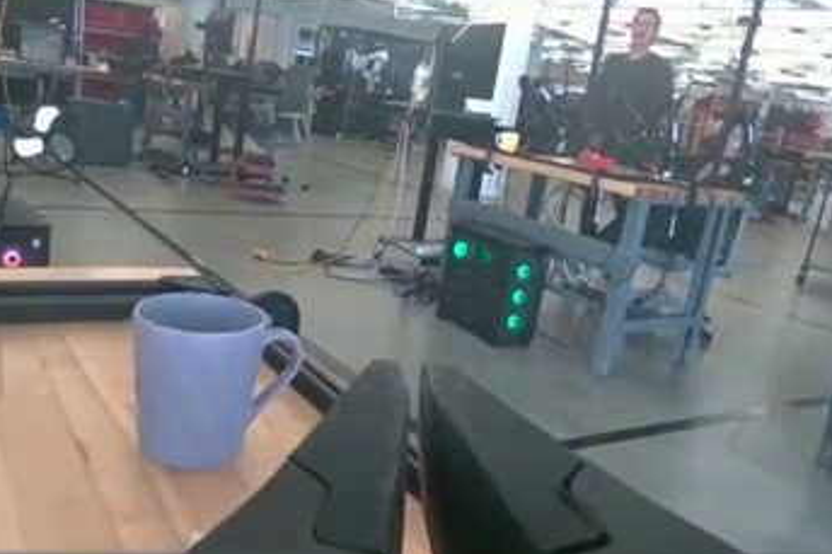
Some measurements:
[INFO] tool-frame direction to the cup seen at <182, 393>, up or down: Down.
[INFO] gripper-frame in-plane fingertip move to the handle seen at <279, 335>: 5 cm to the left / 17 cm down.
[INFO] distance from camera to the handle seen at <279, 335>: 55 cm.
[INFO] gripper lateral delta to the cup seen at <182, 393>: 11 cm to the left.
